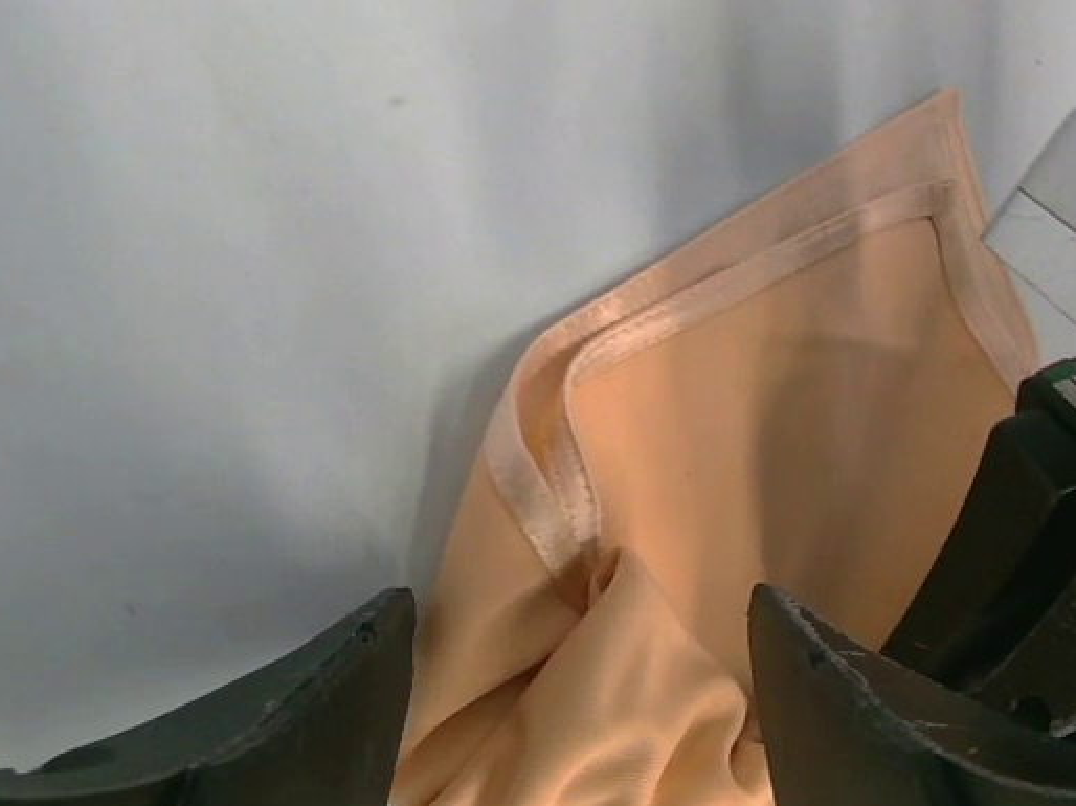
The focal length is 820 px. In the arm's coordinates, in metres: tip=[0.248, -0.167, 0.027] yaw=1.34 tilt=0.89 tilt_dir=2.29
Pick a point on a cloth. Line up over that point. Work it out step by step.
Cloth: at (559, 398)
Going straight down, the gripper lands at: (525, 583)
Error right in the picture ≈ 0.011 m
Error up in the picture ≈ 0.036 m
Picture right, in the arm's axes = (cos(yaw), sin(yaw)) = (cos(1.34), sin(1.34)) = (0.229, 0.973)
Picture up, in the arm's axes = (-sin(yaw), cos(yaw)) = (-0.973, 0.229)
Move = error right × picture right + error up × picture up = 0.011 × (0.229, 0.973) + 0.036 × (-0.973, 0.229) = (-0.033, 0.019) m
Target = tip + move = (0.248, -0.167) + (-0.033, 0.019) = (0.215, -0.148) m
Distance to move = √((-0.033)² + 0.019²) = 0.038 m
Lined up before moving (within 0.02 m)? 0.038 ≥ 0.02, so no
